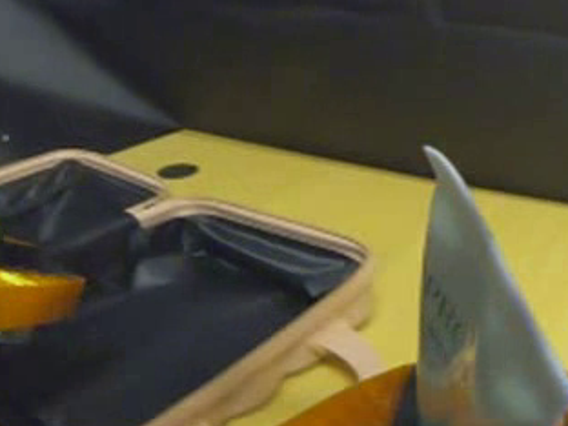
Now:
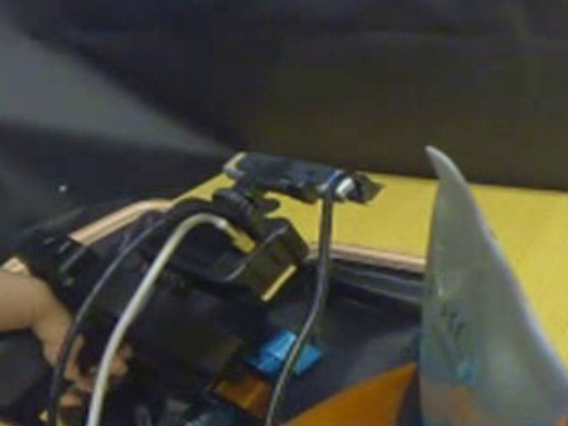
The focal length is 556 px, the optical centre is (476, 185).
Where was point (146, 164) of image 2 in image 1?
[85, 121]
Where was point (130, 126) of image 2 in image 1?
[81, 85]
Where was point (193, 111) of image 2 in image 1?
[141, 77]
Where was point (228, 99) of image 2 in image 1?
[172, 66]
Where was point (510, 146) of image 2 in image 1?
[417, 133]
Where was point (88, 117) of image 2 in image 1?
[44, 68]
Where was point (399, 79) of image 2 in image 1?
[318, 56]
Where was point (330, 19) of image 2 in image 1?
out of view
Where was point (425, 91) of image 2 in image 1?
[340, 70]
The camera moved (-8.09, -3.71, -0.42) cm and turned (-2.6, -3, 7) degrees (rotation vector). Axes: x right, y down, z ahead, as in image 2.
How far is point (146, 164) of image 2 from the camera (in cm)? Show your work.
Same point in image 1: (85, 121)
Lens distortion: too large to triangulate
Depth ≈ 74.6 cm
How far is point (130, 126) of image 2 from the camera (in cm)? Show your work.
Same point in image 1: (81, 85)
Lens distortion: too large to triangulate
Depth ≈ 67.8 cm
